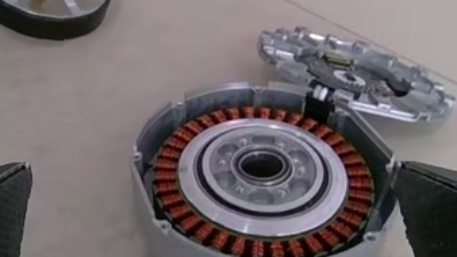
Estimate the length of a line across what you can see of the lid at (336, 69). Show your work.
Actual size ~ 8.8 cm
Opposite edges: (259, 46), (453, 104)
Size in the image = sqrt((453 - 259)**2 + (104 - 46)**2) = 202 px
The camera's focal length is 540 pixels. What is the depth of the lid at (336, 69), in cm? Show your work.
Depth = focal length * actual size / size in the image = 540 * 8.8 / 202 = 23.5 cm
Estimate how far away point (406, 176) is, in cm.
9.7
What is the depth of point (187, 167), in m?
0.187
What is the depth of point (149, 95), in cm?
25.9
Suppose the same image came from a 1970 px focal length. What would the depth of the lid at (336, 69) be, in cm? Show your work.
Depth = focal length * actual size / size in the image = 1970 * 8.8 / 202 = 85.8 cm
